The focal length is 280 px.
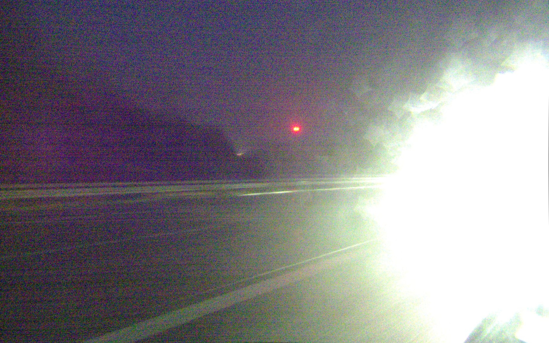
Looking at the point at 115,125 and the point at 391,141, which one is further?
the point at 391,141

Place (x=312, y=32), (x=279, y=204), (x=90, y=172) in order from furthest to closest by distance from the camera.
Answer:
(x=90, y=172) → (x=279, y=204) → (x=312, y=32)

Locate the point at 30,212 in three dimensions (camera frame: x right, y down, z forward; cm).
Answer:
(-783, 140, 926)

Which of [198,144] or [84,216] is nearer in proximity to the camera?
[84,216]

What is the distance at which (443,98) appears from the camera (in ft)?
7.42

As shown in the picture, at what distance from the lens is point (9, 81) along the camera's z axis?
13676 mm

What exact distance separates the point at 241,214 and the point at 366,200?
26.8 ft

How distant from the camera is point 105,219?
8.18 m

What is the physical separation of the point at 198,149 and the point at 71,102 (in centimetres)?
902

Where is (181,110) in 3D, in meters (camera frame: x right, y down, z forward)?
(-6.54, -4.11, 20.92)

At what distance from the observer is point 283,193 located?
61.2ft

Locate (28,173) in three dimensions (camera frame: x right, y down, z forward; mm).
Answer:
(-13741, 257, 16106)

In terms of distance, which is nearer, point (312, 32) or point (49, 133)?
point (312, 32)

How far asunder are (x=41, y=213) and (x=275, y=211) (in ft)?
24.9

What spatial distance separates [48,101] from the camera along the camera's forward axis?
57.5 feet

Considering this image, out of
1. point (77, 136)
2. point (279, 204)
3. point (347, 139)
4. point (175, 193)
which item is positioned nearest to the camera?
point (279, 204)

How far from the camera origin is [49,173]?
15.3m

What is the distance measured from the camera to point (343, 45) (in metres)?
1.00

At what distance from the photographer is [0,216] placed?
8598 mm

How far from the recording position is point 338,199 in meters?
15.1

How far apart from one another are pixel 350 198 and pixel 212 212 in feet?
28.1

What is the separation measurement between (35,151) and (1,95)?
357 cm

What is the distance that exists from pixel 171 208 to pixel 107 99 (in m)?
10.2
